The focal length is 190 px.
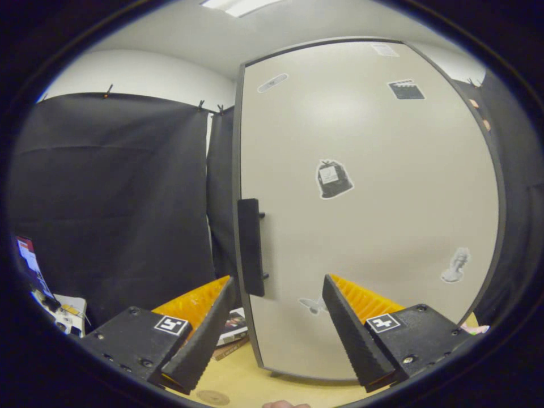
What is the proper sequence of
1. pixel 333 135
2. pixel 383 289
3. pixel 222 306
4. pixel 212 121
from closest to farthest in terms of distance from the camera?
pixel 222 306, pixel 383 289, pixel 333 135, pixel 212 121

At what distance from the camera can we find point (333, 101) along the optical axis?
19.8 cm

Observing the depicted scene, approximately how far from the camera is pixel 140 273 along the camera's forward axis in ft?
2.31

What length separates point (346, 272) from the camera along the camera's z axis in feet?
0.61

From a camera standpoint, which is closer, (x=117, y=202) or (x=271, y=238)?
(x=271, y=238)

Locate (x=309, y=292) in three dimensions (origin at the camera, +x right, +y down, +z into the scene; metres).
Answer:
(0.050, 0.133, 0.214)

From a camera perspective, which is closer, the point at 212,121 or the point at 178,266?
the point at 178,266

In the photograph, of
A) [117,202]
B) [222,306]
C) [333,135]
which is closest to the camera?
[222,306]

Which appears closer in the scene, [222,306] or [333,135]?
[222,306]

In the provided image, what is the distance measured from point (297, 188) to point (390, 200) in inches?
4.49

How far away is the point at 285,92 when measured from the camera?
243 millimetres

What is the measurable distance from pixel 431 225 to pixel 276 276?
21.4 cm

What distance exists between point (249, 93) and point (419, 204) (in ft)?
1.12

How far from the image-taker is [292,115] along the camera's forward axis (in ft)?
0.77

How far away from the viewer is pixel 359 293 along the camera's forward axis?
0.10 metres

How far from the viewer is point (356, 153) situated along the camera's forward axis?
0.601ft

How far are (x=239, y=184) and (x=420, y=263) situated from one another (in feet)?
0.91

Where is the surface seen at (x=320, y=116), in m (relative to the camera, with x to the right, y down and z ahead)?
(0.063, -0.131, 0.209)

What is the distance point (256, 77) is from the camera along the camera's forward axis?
28.1 centimetres

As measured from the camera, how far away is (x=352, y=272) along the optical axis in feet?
0.60

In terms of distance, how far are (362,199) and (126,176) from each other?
113.5cm

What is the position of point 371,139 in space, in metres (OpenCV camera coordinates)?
(0.111, -0.084, 0.173)

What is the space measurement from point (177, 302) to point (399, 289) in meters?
0.21
